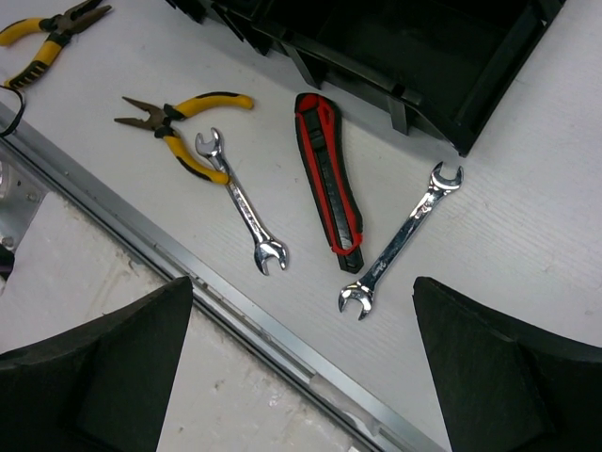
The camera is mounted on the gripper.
### For someone facing the lens head-on, which arm, right or left, could reach the longer wrench at (400, 240) without crossing their body?
Left

### Moving the black tray at (489, 85) away from the photo's centre by pulling: which side is the puller on, right or left?
Right

